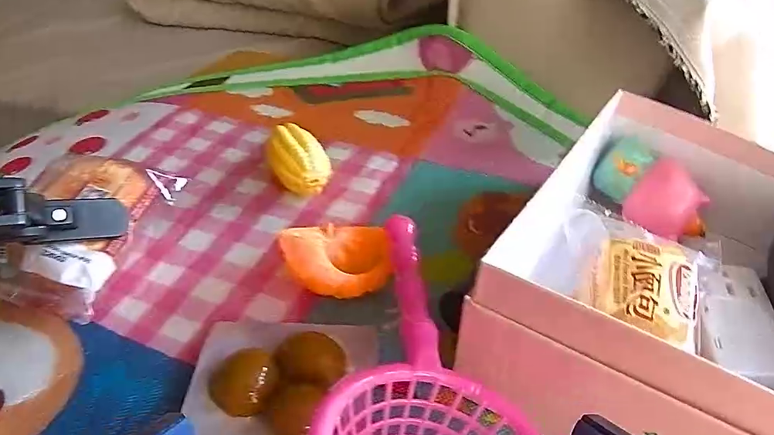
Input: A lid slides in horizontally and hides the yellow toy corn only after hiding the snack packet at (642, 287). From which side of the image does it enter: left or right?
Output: right
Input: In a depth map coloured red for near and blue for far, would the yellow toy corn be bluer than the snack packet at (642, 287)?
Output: yes
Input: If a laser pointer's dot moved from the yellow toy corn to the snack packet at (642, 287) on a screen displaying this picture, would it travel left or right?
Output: right
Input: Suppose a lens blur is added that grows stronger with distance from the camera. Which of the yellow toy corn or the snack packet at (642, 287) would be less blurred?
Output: the snack packet
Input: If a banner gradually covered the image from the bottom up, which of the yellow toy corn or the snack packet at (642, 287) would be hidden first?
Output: the snack packet
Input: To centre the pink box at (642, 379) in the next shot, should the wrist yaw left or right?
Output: right
